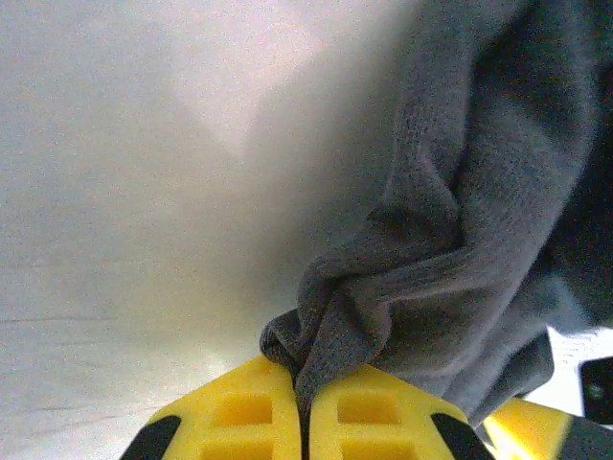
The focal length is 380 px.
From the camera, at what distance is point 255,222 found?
7.8 cm

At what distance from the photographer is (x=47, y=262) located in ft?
0.197

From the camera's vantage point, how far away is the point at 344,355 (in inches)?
3.05

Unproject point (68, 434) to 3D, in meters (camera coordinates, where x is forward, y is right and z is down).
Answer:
(0.086, -0.054, 0.047)

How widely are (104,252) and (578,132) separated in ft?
0.345

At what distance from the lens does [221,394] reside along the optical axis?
0.070m

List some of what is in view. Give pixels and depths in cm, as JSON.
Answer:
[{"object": "pale table", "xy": [144, 191], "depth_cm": 6.2}, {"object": "grey shirt", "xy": [459, 230], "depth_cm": 8.2}]

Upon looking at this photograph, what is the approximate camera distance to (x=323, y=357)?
0.076 meters

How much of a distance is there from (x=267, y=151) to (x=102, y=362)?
0.184ft

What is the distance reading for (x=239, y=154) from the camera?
67 mm

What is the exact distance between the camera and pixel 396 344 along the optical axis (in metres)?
0.098

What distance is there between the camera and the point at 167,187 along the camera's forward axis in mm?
63

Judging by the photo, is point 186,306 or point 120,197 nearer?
point 120,197

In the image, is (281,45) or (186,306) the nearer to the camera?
(281,45)

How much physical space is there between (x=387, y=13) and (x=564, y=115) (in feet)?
0.169

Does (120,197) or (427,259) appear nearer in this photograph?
(120,197)

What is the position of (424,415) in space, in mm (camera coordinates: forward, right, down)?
(62, 21, 31)

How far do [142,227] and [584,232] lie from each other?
0.452 feet
